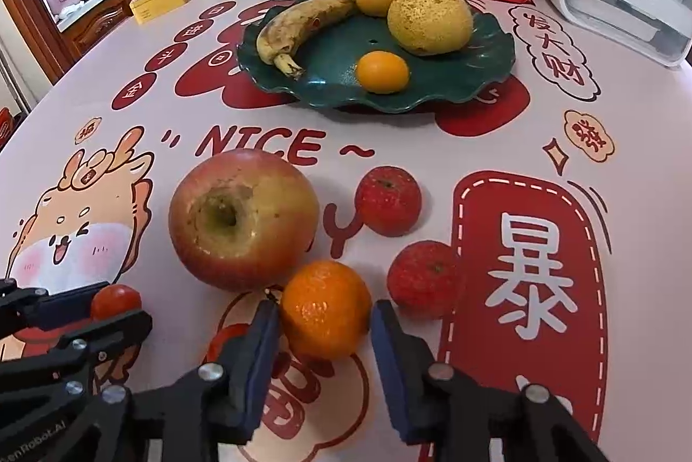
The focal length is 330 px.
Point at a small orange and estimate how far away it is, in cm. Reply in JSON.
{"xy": [327, 300], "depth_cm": 11.6}
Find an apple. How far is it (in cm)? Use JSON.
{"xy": [243, 215], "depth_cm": 11.9}
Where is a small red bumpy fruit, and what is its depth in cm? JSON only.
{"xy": [387, 194], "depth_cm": 14.5}
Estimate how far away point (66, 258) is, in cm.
18.4
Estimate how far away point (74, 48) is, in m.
0.875
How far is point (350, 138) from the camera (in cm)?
20.1
